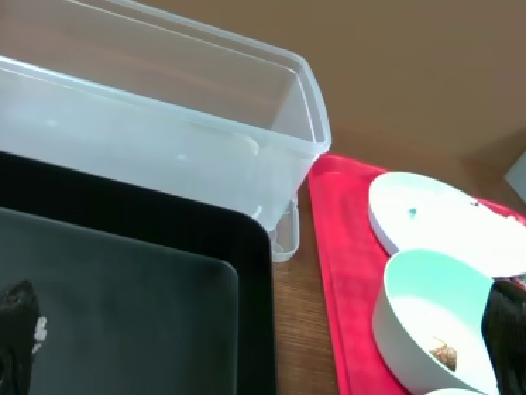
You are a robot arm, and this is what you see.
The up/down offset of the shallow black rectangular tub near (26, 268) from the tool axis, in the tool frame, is 4.8 in down.
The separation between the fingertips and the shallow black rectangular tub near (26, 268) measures 9.5 in.
